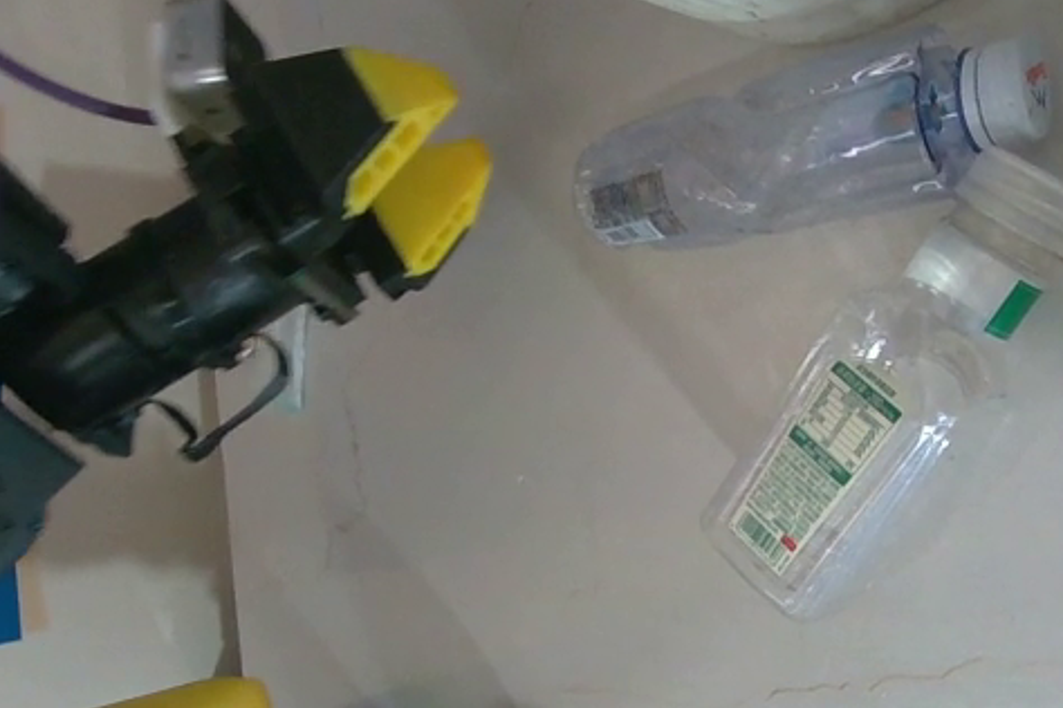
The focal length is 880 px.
Centring the green-and-white label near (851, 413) horizontally in the frame: does it need to travel right or left?
=> left
Looking at this image, is the green-and-white label narrow enough for a gripper whose fingers open to 5.2 cm?
=> yes
